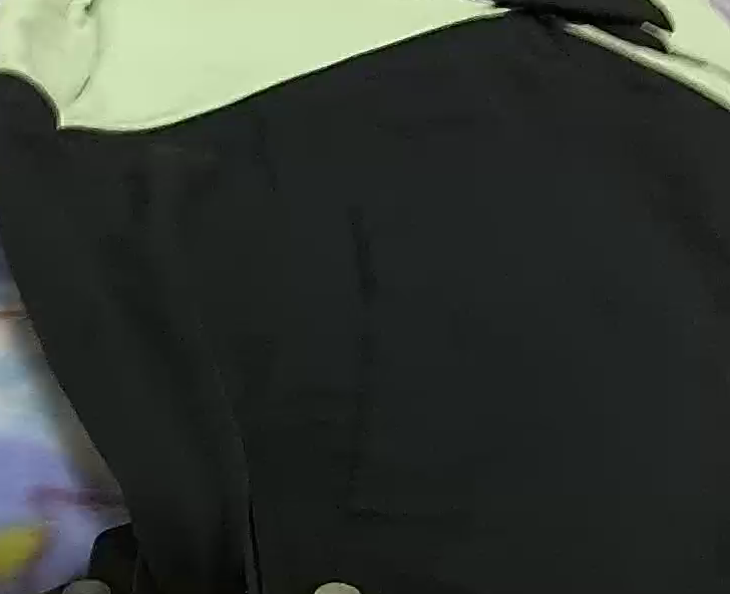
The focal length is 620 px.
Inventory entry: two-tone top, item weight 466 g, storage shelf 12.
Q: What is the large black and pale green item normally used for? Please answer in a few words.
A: Being worn as clothing
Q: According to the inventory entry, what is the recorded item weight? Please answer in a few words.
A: 466 g
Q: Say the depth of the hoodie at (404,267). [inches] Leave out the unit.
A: 6.8
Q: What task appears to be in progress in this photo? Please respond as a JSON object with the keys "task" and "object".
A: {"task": "handling or folding, though the exact action is unclear", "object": "black and pale green garment"}
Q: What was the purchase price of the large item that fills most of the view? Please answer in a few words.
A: The photo cannot show that.
